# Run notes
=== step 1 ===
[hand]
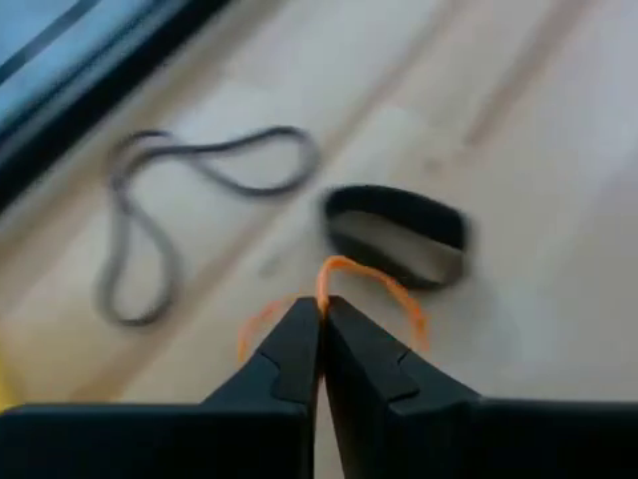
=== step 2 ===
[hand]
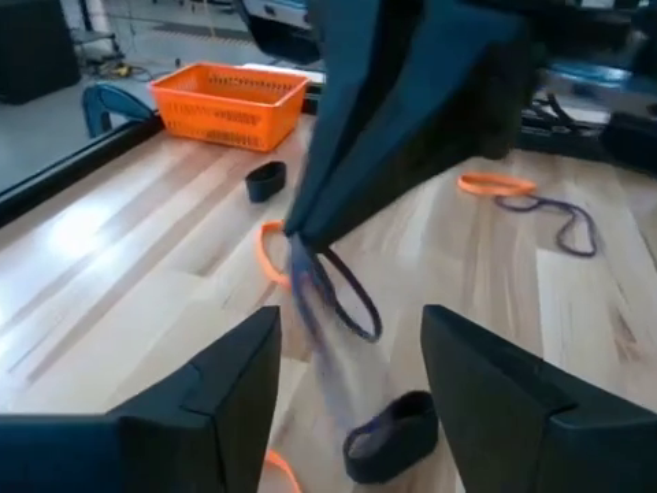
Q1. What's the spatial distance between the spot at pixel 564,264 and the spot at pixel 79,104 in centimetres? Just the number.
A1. 341.1

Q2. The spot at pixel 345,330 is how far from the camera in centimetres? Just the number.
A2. 27.8

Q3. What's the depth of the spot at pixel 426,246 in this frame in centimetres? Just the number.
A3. 35.6

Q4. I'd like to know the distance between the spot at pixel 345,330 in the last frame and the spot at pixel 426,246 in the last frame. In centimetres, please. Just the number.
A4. 11.6

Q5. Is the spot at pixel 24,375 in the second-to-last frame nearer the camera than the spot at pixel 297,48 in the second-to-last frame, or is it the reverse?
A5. spot at pixel 24,375 in the second-to-last frame

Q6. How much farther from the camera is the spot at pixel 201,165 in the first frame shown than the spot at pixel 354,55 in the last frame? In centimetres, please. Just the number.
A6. 4.4

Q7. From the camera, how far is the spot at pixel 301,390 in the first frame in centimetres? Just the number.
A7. 6.0

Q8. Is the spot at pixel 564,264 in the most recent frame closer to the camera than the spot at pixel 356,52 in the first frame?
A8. No.

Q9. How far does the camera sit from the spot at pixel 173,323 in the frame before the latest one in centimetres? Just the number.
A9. 15.2

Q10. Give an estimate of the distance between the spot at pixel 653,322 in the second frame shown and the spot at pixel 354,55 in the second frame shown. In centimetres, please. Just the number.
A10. 28.8

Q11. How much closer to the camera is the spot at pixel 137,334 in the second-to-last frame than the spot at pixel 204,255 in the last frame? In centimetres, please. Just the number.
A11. 17.9

